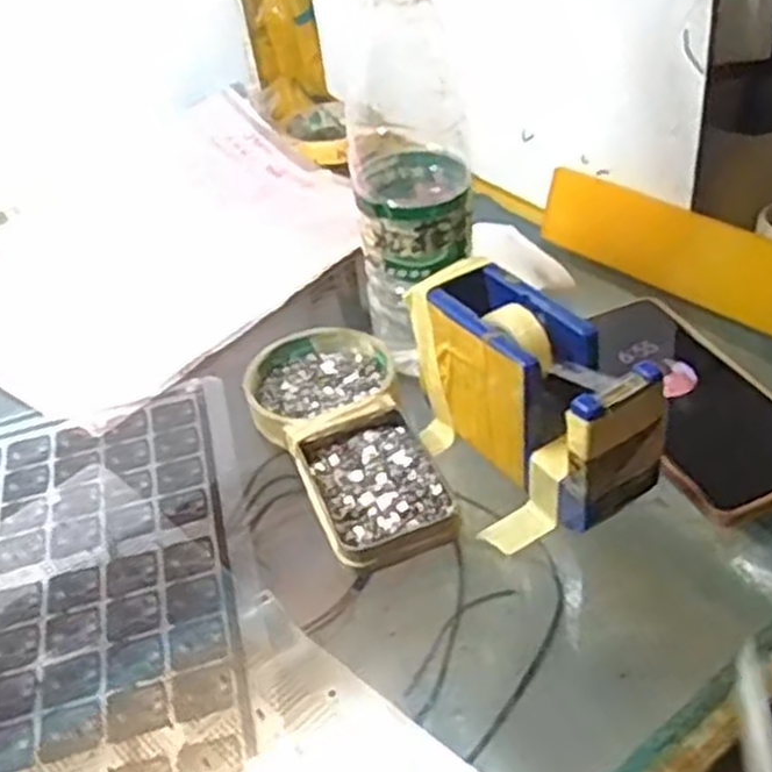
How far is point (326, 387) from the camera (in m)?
0.496
